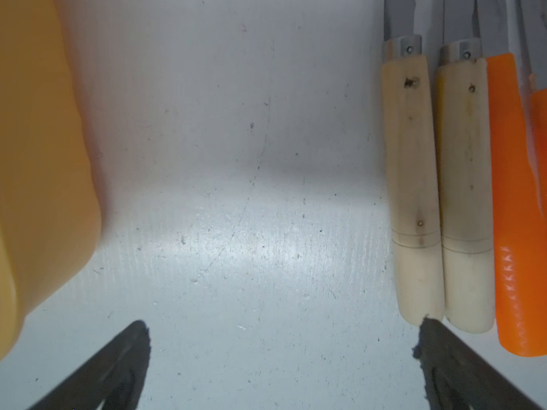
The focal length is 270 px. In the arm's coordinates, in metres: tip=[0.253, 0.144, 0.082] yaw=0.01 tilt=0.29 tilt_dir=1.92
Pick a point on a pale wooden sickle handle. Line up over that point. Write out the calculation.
Pale wooden sickle handle: at (407, 114)
Where the gripper would land: (275, 248)
Error right in the picture ≈ 0.057 m
Error up in the picture ≈ 0.070 m
Picture right, in the arm's axes = (cos(yaw), sin(yaw)) = (cos(0.01), sin(0.01)) = (1.000, 0.010)
Picture up, in the arm's axes = (-sin(yaw), cos(yaw)) = (-0.010, 1.000)
Move = error right × picture right + error up × picture up = 0.057 × (1.000, 0.010) + 0.070 × (-0.010, 1.000) = (0.056, 0.071) m
Target = tip + move = (0.253, 0.144) + (0.056, 0.071) = (0.309, 0.215) m
Distance to move = √(0.056² + 0.071²) = 0.090 m
Lined up before the move (within 0.02 m)? 0.090 ≥ 0.02, so no
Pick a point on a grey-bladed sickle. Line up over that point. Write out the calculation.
Grey-bladed sickle: at (402, 8)
Where the gripper would land: (275, 248)
Error right in the picture ≈ 0.054 m
Error up in the picture ≈ 0.113 m
Picture right, in the arm's axes = (cos(yaw), sin(yaw)) = (cos(0.01), sin(0.01)) = (1.000, 0.010)
Picture up, in the arm's axes = (-sin(yaw), cos(yaw)) = (-0.010, 1.000)
Move = error right × picture right + error up × picture up = 0.054 × (1.000, 0.010) + 0.113 × (-0.010, 1.000) = (0.053, 0.114) m
Target = tip + move = (0.253, 0.144) + (0.053, 0.114) = (0.306, 0.258) m
Distance to move = √(0.053² + 0.114²) = 0.126 m
Lined up before the move (within 0.02 m)? 0.126 ≥ 0.02, so no
